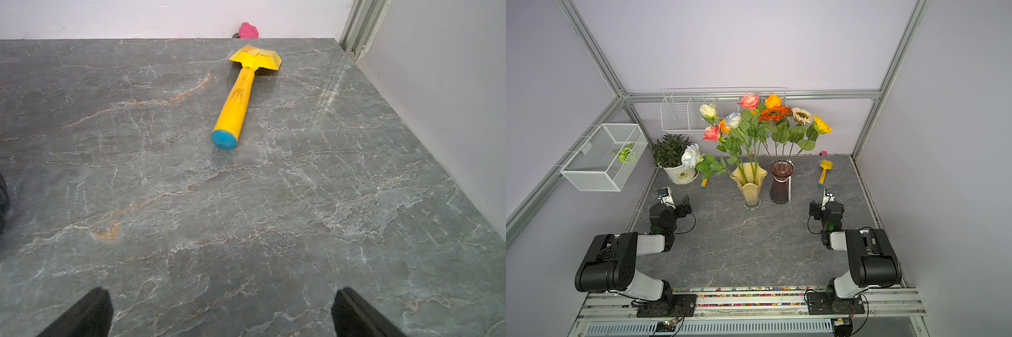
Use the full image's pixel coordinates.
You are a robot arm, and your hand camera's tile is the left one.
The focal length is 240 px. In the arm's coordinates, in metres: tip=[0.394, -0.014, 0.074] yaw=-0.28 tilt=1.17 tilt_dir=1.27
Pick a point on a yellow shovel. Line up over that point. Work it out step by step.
Yellow shovel: pixel (241, 99)
Where the gripper would land: (217, 329)
Error right in the picture ~ 0.022 m
Error up in the picture ~ 0.184 m
Picture right, in the arm's axes = (cos(yaw), sin(yaw)) = (cos(-0.28), sin(-0.28)) = (0.961, -0.276)
Picture up, in the arm's axes = (-sin(yaw), cos(yaw)) = (0.276, 0.961)
Move = error right * picture right + error up * picture up = 0.022 * (0.961, -0.276) + 0.184 * (0.276, 0.961) = (0.072, 0.171) m
New position = tip + move = (0.394, -0.014) + (0.072, 0.171) = (0.466, 0.157) m
Distance to move = sqrt(0.072**2 + 0.171**2) = 0.186 m
Already lined up (within 0.02 m)? 0.186 >= 0.02, so no
